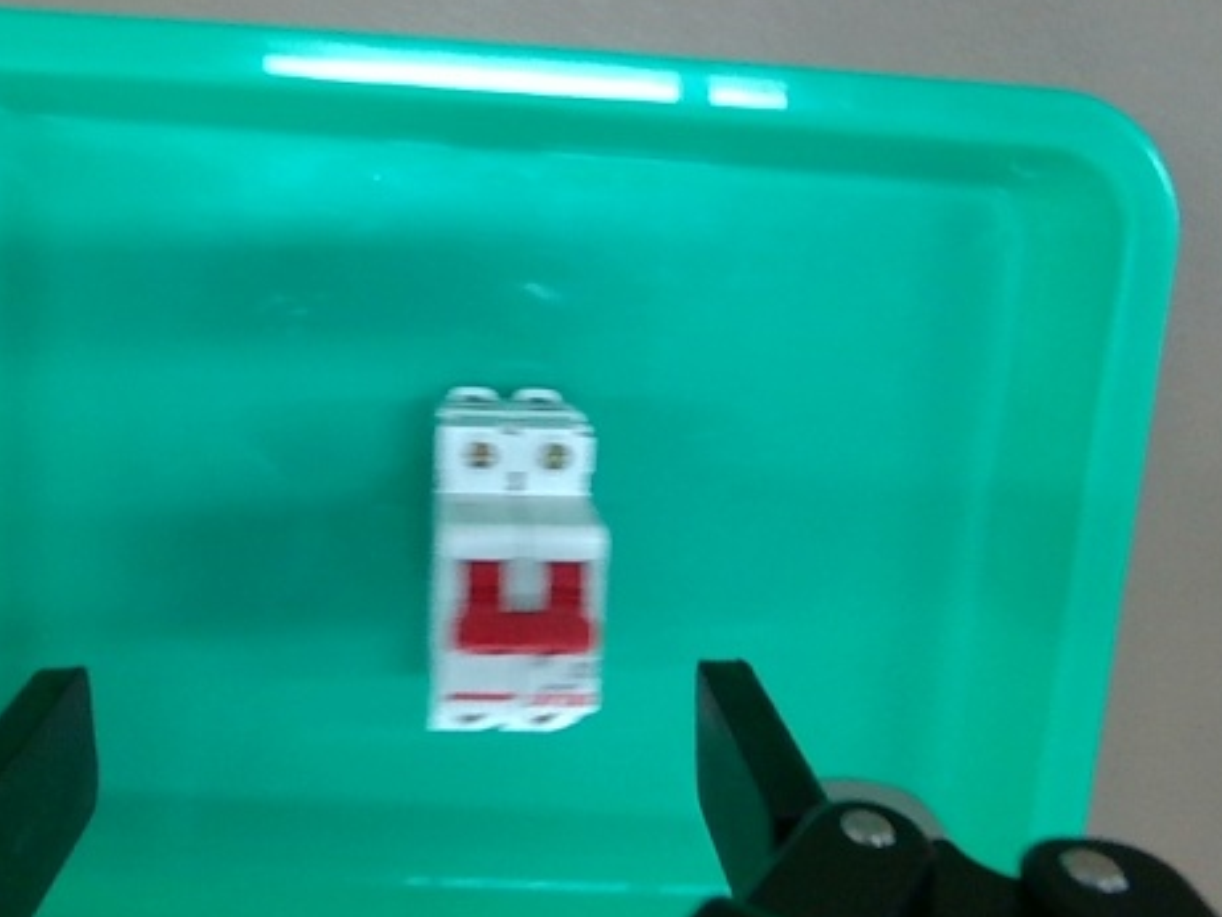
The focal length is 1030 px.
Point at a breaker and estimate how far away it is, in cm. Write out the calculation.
Position in the image: (518, 531)
Endpoints: (432, 558), (604, 563)
Span in pixels = sqrt((604 - 432)^2 + (563 - 558)^2) = 172 px
Physical span: about 3.8 cm
Distance = focal length * physical span / span in pixels = 1030 * 3.8 / 172 = 22.8 cm
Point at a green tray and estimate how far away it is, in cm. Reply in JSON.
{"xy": [170, 276], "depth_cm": 27.5}
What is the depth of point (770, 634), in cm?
29.8
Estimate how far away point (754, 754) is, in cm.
12.1
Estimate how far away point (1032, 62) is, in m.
0.279
